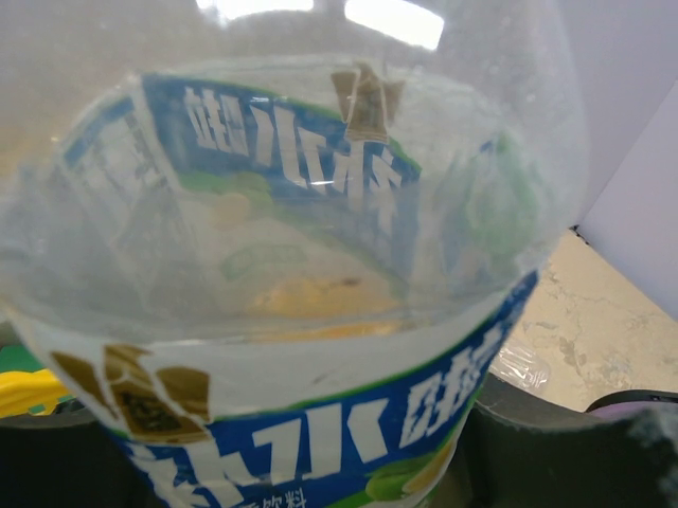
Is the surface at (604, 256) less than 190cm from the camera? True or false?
True
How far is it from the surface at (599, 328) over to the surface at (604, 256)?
~31cm
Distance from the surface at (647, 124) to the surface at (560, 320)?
~47cm
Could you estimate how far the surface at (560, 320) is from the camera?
~71cm
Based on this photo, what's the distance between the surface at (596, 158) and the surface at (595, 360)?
~45cm
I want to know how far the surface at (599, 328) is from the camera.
~71cm
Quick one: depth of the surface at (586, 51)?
~67cm
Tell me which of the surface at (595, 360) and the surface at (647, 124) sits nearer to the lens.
The surface at (595, 360)
